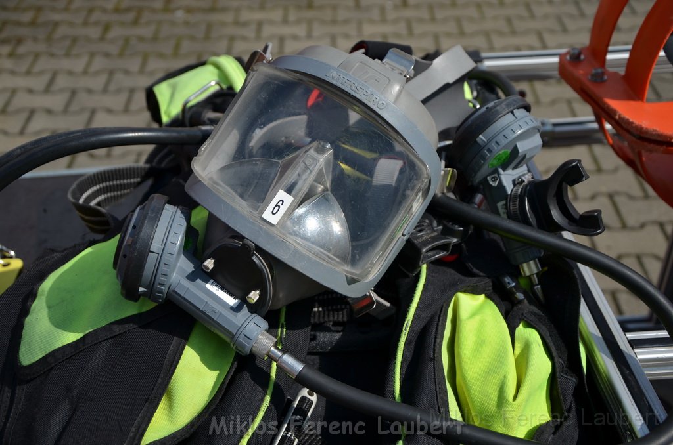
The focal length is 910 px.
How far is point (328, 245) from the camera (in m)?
0.692
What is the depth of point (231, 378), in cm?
71.5
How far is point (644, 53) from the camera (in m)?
0.781
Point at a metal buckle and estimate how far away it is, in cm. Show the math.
Pixel: (198, 94)
Endpoints: (179, 111), (218, 80)
Size in pixels = sqrt((218 - 179)^2 + (111 - 80)^2) = 50 px
Actual size ≈ 4.9 cm
Distance = focal length * actual size / size in pixels = 910 * 4.9 / 50 = 89.2 cm
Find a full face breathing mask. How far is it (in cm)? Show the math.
Pixel: (301, 184)
Endpoints: (153, 299), (412, 94)
Size in pixels = sqrt((412 - 153)^2 + (299 - 94)^2) = 330 px
Actual size ≈ 25.2 cm
Distance = focal length * actual size / size in pixels = 910 * 25.2 / 330 = 69.5 cm
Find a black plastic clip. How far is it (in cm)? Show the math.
Pixel: (555, 203)
Endpoints: (509, 194), (600, 212)
Size in pixels = sqrt((600 - 509)^2 + (212 - 194)^2) = 93 px
Actual size ≈ 7.5 cm
Distance = focal length * actual size / size in pixels = 910 * 7.5 / 93 = 73.4 cm
